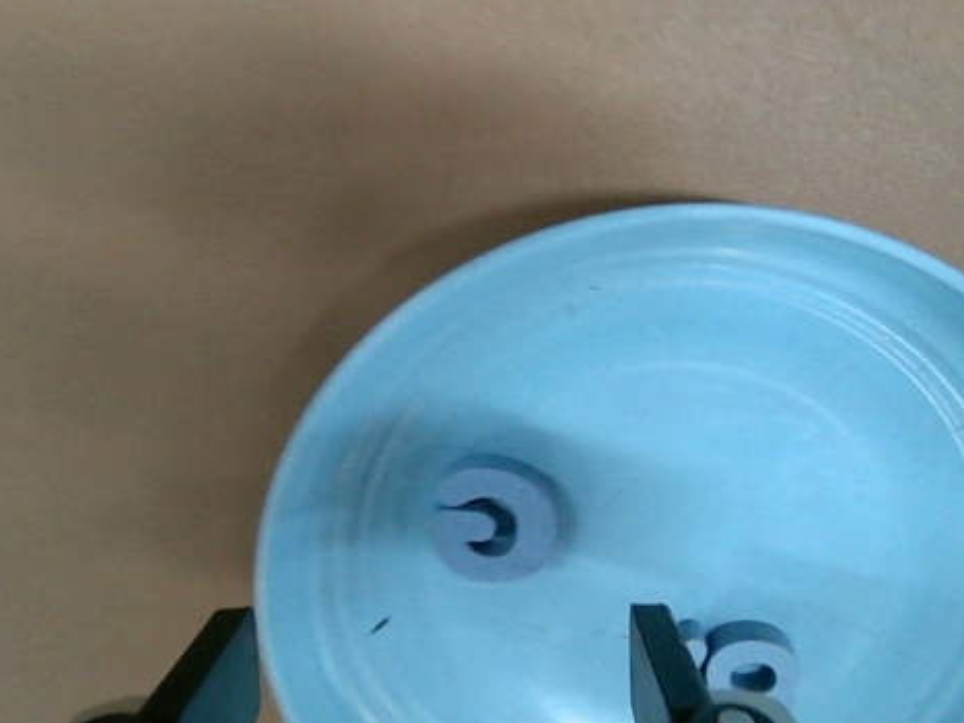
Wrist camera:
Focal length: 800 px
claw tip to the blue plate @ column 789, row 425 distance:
0.092 meters
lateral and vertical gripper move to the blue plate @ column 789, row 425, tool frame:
right: 0.080 meters, up: 0.038 meters
